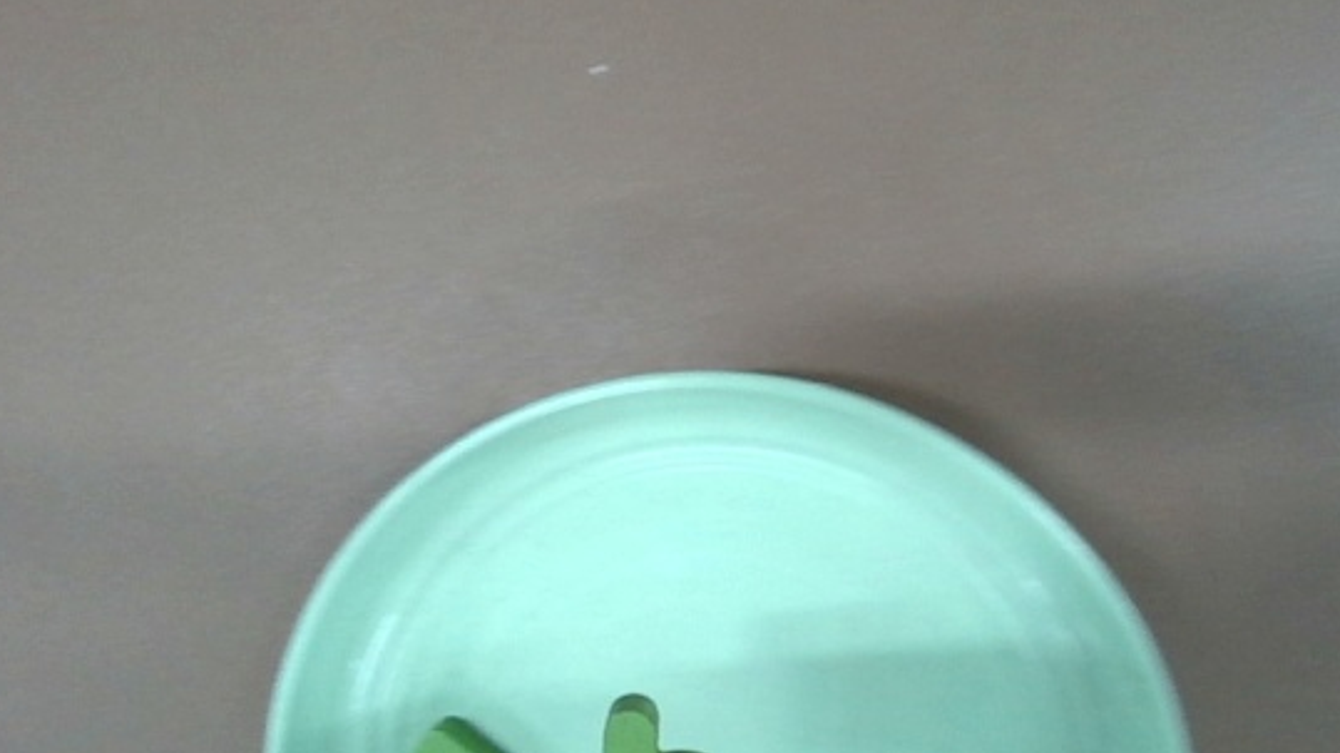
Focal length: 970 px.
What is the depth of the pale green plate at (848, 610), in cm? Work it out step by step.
Actual size ≈ 18.4 cm
Opposite edges: (297, 630), (1176, 708)
Size in pixels = √((1176 − 297)² + (708 − 630)²) = 882 px
Depth = focal length × actual size / size in pixels = 970 × 18.4 / 882 = 20.2 cm
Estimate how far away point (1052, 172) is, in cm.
20.3
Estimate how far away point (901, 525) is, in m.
0.209
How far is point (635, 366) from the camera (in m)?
0.219
